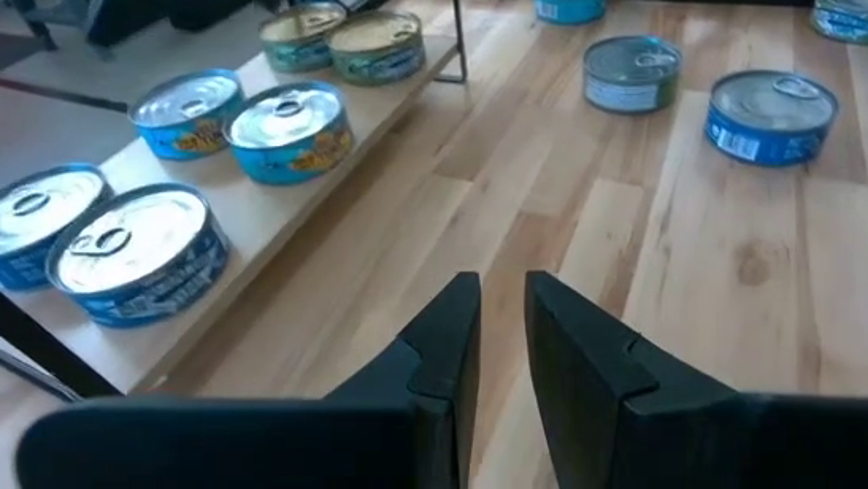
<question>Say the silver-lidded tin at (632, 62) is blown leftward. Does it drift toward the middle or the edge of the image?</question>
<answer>the middle</answer>
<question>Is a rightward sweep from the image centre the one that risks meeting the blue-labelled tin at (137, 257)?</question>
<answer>no</answer>
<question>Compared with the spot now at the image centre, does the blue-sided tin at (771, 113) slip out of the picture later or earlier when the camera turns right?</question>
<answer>later</answer>
